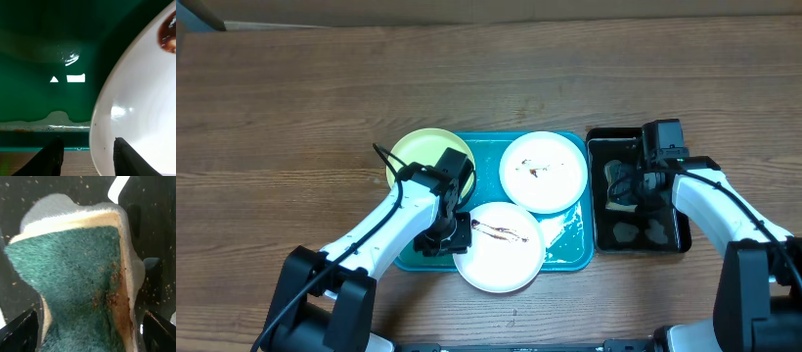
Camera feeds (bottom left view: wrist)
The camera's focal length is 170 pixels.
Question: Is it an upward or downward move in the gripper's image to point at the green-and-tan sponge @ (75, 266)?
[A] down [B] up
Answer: B

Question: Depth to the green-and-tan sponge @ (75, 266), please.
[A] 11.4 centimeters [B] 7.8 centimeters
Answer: B

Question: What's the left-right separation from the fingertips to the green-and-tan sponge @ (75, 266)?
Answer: left 0.6 centimeters

